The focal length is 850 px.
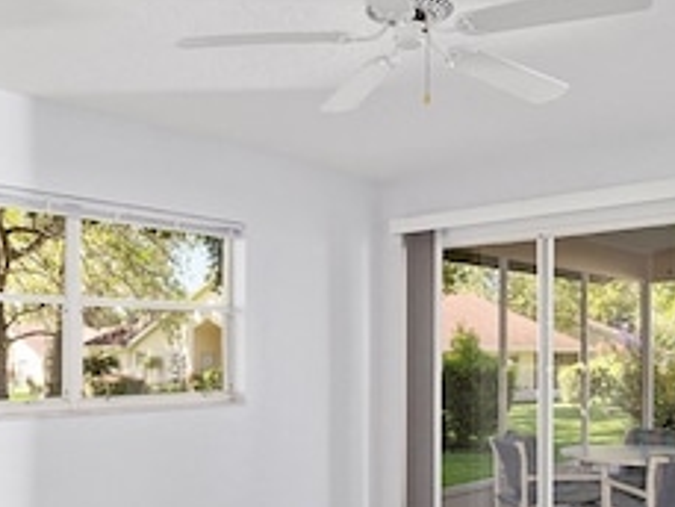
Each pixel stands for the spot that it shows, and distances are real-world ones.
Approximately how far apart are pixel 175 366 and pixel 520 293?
2.01m

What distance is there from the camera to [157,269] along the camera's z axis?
442 centimetres

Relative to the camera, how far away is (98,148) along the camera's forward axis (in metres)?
4.11

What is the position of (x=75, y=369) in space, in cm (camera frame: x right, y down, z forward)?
(-123, 56, 394)

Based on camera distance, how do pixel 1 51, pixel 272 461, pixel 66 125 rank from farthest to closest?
pixel 272 461 > pixel 66 125 > pixel 1 51

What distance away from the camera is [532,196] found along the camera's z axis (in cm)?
478

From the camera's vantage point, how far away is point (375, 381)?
17.9 feet

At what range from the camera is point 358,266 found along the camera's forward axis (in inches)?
213

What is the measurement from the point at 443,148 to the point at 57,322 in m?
2.21

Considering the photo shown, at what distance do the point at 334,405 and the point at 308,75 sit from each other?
2.31 meters

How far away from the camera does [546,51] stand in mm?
3250

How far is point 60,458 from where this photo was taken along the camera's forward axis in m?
3.77

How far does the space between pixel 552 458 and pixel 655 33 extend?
2504mm

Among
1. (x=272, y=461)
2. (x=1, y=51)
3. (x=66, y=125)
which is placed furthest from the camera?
(x=272, y=461)

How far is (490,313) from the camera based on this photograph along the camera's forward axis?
5051 millimetres

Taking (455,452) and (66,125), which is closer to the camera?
(66,125)

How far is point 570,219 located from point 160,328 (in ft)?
7.42

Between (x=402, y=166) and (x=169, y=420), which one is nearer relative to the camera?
(x=169, y=420)

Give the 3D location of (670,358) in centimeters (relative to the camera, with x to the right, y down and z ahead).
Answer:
(173, 56, 438)

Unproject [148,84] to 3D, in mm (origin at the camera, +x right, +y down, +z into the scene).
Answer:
(-785, -679, 3672)

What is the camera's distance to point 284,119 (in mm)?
4190

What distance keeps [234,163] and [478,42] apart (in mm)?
1860

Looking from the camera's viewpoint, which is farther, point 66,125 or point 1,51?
point 66,125
